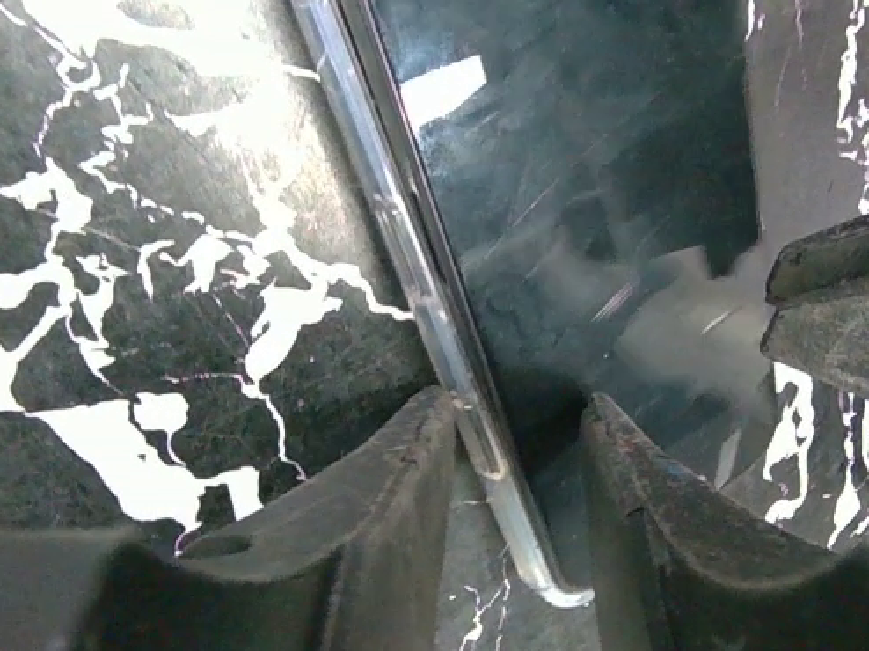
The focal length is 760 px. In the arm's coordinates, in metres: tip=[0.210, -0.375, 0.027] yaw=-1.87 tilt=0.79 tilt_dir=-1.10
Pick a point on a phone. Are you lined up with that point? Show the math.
Phone: pixel (519, 14)
Spot straight below the gripper: (496, 397)
Error right in the image ≈ 0.006 m
Error up in the image ≈ 0.072 m
Image right, in the arm's axes = (cos(yaw), sin(yaw)) = (cos(-1.87), sin(-1.87)) = (-0.295, -0.956)
Image up, in the arm's axes = (-sin(yaw), cos(yaw)) = (0.956, -0.295)
Move = error right * image right + error up * image up = 0.006 * (-0.295, -0.956) + 0.072 * (0.956, -0.295) = (0.067, -0.027) m
New position = tip + move = (0.210, -0.375) + (0.067, -0.027) = (0.277, -0.402) m
Distance to move = sqrt(0.067^2 + (-0.027)^2) = 0.072 m
Lined up (within 0.02 m)? 0.072 >= 0.02, so no
